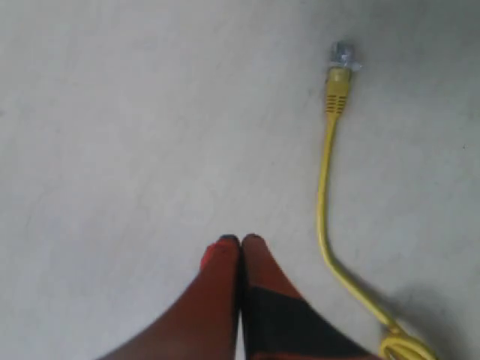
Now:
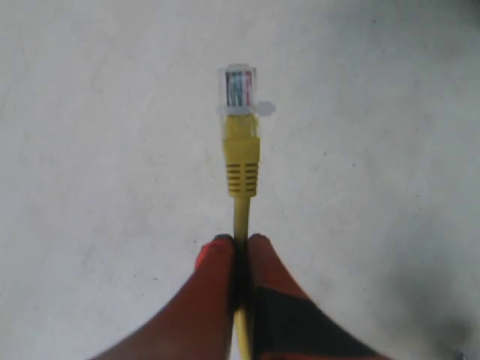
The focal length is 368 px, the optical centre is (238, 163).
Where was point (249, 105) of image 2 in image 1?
moved
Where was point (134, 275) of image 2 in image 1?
out of view
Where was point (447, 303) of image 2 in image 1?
out of view
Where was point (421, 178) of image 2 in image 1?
out of view
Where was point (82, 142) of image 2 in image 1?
[128, 262]
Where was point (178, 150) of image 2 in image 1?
hidden
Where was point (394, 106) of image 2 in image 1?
out of view
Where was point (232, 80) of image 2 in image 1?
moved
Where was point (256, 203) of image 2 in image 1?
hidden
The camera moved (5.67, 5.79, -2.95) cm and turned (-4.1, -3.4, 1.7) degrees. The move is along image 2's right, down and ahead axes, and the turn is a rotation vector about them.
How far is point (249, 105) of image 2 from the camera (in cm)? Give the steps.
In image 1: it moved, so can't triangulate
Depth by eye ≈ 10.5 cm
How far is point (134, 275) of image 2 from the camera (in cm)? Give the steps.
In image 1: out of view, so can't triangulate
Depth by eye ≈ 24.9 cm
